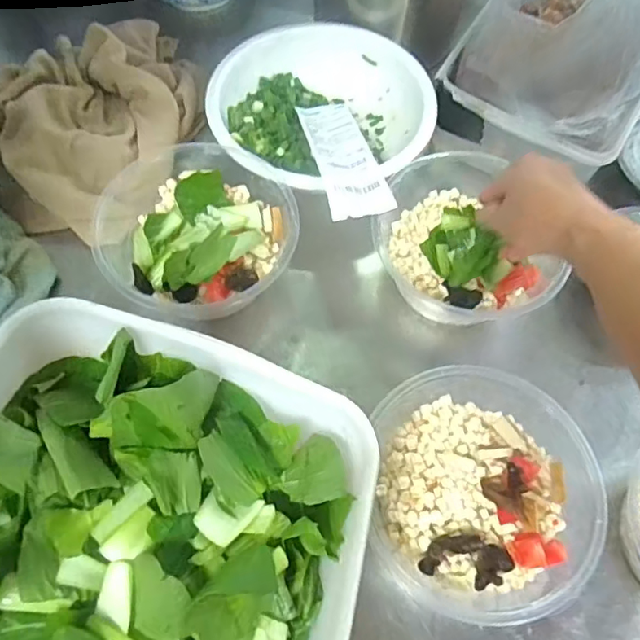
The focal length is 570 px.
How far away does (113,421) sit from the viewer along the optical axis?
1.046 ft

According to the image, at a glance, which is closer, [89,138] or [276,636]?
[276,636]

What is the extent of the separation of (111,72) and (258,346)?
0.980 feet

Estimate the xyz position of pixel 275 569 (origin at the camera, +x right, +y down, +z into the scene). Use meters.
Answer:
(-0.024, 0.137, 0.314)

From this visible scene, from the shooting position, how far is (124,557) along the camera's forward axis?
1.006ft

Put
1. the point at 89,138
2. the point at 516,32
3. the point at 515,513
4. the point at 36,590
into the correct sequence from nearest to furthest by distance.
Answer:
the point at 36,590, the point at 515,513, the point at 516,32, the point at 89,138

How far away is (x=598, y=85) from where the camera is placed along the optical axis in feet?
1.542

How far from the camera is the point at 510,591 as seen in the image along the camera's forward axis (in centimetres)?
38.8

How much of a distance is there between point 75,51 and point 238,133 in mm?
196

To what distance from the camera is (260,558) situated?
313 millimetres

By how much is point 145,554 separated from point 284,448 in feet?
0.317

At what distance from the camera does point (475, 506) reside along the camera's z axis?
1.350ft

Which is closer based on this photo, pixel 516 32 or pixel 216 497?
pixel 216 497

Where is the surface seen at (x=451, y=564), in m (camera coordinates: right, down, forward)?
(0.091, 0.169, 0.397)

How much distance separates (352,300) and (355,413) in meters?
0.212

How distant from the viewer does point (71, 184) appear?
539 mm

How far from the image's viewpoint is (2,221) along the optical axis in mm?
535

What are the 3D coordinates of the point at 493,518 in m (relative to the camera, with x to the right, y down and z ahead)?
(0.123, 0.141, 0.408)

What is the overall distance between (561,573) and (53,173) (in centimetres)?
53.1

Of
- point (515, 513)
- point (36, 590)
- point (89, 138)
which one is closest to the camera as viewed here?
point (36, 590)

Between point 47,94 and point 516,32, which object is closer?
point 516,32

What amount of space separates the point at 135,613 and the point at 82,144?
1.357 feet

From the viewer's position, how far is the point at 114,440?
32.4cm
